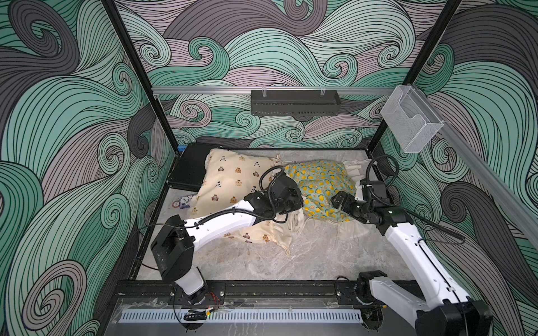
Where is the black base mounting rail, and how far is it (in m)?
(239, 293), 0.762 m
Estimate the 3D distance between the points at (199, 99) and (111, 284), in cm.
85.5
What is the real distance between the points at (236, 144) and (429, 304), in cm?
106.4
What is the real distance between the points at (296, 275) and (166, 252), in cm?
53.5
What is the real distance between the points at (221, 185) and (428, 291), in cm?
73.5
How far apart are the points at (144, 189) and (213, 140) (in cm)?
46.7
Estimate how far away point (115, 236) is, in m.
0.773
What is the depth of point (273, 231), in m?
0.889
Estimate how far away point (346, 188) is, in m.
0.933
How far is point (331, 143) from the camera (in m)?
1.255
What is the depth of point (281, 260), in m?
0.828
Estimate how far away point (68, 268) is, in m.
0.586
